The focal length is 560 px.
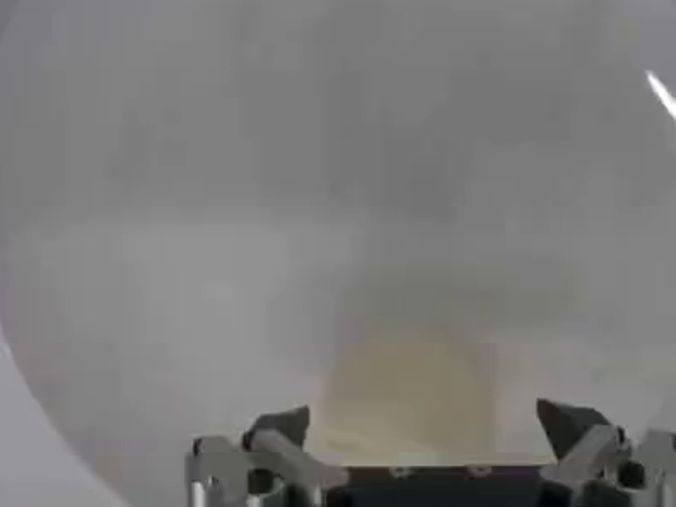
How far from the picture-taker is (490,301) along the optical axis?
0.26 metres

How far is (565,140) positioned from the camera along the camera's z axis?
25.0 centimetres

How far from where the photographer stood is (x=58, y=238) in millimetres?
223

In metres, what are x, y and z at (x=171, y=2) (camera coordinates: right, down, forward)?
(-0.062, -0.094, 0.221)

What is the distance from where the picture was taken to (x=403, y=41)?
0.777 feet

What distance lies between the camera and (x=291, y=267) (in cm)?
24.3

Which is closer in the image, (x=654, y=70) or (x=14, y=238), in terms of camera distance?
(x=14, y=238)

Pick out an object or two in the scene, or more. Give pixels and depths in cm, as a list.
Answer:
- plate [156,234]: 23.3 cm

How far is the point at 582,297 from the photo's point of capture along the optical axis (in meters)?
0.26

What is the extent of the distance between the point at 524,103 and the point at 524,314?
9.8 centimetres

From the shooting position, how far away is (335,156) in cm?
24.1

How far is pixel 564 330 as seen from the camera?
0.852ft

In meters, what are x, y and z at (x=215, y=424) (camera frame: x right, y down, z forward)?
(-0.052, 0.073, 0.242)

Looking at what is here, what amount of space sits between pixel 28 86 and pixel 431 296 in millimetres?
176

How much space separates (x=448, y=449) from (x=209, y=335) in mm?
122

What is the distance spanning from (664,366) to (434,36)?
0.642 ft
